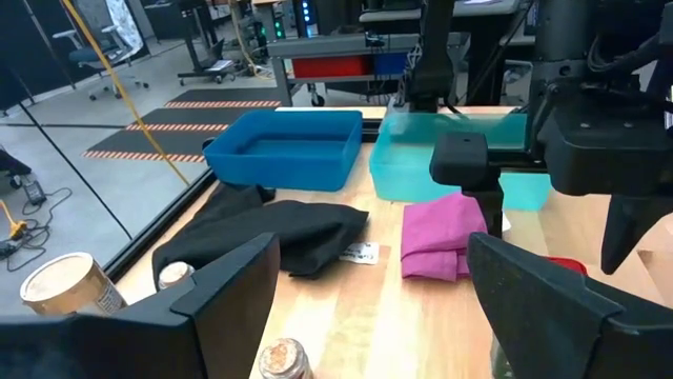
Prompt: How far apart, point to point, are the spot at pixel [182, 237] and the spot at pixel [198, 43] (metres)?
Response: approx 4.95 metres

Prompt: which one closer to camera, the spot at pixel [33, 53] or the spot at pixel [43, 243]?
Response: Pretty sure it's the spot at pixel [43, 243].

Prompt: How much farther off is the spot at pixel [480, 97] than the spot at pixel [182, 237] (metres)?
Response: Roughly 0.62 metres.

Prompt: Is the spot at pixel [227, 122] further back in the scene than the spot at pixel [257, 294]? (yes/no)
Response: Yes

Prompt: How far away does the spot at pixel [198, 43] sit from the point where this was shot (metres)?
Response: 4.60 metres.

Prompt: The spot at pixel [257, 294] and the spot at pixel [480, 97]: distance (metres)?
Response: Around 1.13 metres.

